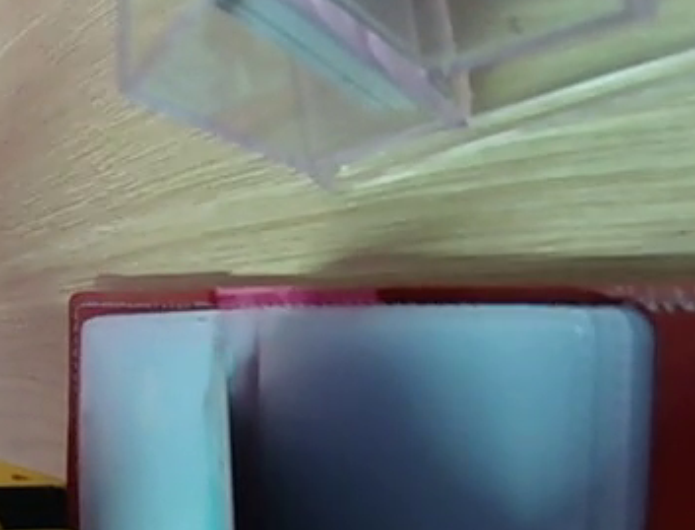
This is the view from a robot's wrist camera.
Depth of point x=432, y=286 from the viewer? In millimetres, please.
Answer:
114 millimetres from the camera.
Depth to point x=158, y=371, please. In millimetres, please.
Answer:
I'd say 146 millimetres.
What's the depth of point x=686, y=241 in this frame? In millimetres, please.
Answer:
About 87 millimetres from the camera.
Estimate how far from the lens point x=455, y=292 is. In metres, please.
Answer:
Depth: 0.110 metres.
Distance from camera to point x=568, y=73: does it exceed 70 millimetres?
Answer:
Yes
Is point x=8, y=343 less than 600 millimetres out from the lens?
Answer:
Yes
